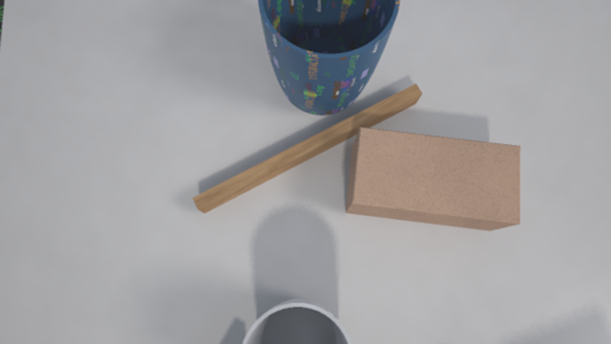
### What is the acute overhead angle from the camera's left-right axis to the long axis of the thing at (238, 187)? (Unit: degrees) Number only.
28

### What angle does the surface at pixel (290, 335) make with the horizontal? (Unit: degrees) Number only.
0

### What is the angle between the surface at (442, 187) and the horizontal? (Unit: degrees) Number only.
0

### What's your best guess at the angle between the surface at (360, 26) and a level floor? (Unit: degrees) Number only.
85

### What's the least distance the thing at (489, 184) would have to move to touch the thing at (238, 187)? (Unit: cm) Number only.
0.7

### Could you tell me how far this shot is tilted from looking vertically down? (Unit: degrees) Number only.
14

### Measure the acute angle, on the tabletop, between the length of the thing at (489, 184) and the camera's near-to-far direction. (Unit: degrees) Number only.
84

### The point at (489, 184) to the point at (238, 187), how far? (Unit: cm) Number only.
17.3

